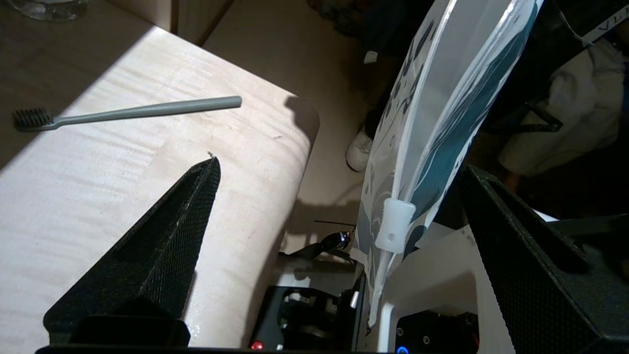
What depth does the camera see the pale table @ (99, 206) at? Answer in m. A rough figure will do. 0.23 m
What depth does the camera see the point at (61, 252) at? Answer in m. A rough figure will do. 0.21 m
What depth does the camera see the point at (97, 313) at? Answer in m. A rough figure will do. 0.06 m
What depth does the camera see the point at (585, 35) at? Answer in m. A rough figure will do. 0.33 m
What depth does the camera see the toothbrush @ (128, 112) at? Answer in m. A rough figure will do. 0.27 m
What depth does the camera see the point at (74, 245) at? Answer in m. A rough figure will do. 0.21 m
